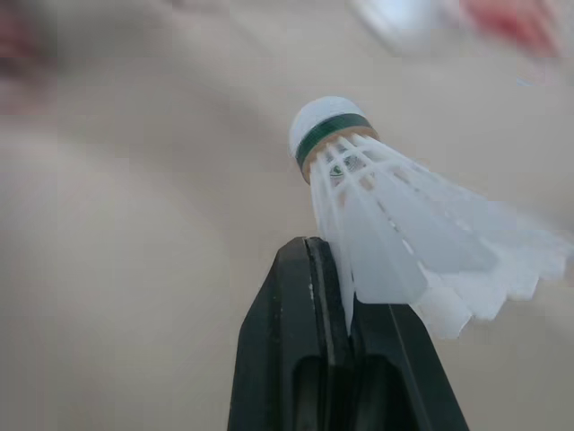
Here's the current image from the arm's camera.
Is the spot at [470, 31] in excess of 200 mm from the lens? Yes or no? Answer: yes
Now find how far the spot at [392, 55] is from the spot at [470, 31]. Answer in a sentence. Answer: It comes to 73 mm.
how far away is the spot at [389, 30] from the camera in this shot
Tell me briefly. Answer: 263 mm from the camera.
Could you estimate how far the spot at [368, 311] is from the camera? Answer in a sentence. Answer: I'd estimate 63 mm.
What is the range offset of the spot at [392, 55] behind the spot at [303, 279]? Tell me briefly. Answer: Estimated 177 mm.
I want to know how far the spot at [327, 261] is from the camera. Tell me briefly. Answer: Estimated at 73 mm.
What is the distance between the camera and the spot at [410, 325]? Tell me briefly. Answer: Estimated at 63 mm.
